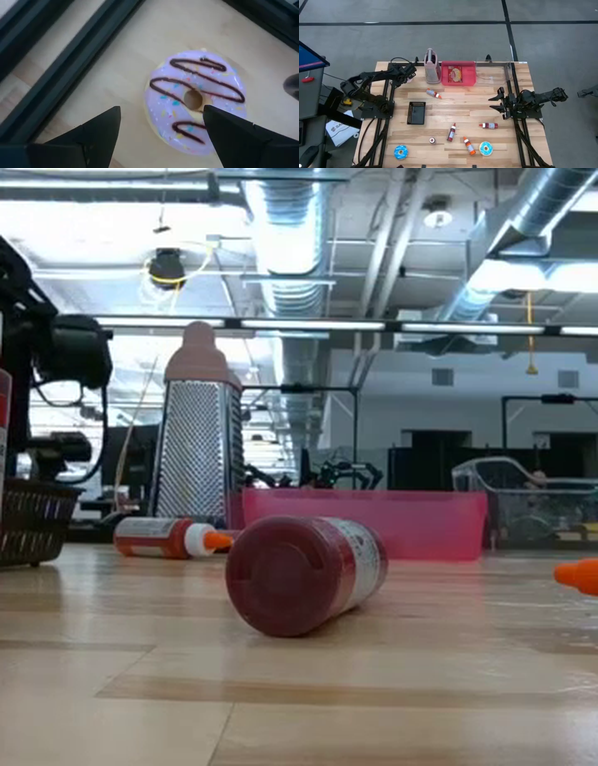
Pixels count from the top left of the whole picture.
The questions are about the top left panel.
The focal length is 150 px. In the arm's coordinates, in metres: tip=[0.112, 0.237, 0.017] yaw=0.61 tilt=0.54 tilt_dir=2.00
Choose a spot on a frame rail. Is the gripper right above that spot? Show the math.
Frame rail: pixel (70, 65)
Where the gripper would land: (164, 111)
Error right in the picture ~ -0.073 m
Error up in the picture ~ 0.037 m
Picture right, in the arm's axes = (cos(yaw), sin(yaw)) = (cos(0.61), sin(0.61)) = (0.820, 0.573)
Picture up, in the arm's axes = (-sin(yaw), cos(yaw)) = (-0.573, 0.820)
Move = error right * picture right + error up * picture up = -0.073 * (0.820, 0.573) + 0.037 * (-0.573, 0.820) = (-0.081, -0.011) m
Goal = tip + move = (0.112, 0.237) + (-0.081, -0.011) = (0.031, 0.226) m
Distance to move = sqrt((-0.081)**2 + (-0.011)**2) = 0.082 m
Lined up (within 0.02 m)? 0.082 >= 0.02, so no
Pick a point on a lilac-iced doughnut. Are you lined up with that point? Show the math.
Lilac-iced doughnut: pixel (198, 100)
Where the gripper would land: (164, 111)
Error right in the picture ~ 0.029 m
Error up in the picture ~ 0.009 m
Picture right, in the arm's axes = (cos(yaw), sin(yaw)) = (cos(0.61), sin(0.61)) = (0.820, 0.573)
Picture up, in the arm's axes = (-sin(yaw), cos(yaw)) = (-0.573, 0.820)
Move = error right * picture right + error up * picture up = 0.029 * (0.820, 0.573) + 0.009 * (-0.573, 0.820) = (0.019, 0.024) m
Goal = tip + move = (0.112, 0.237) + (0.019, 0.024) = (0.131, 0.261) m
Distance to move = sqrt(0.019**2 + 0.024**2) = 0.031 m
Lined up (within 0.02 m)? 0.031 >= 0.02, so no
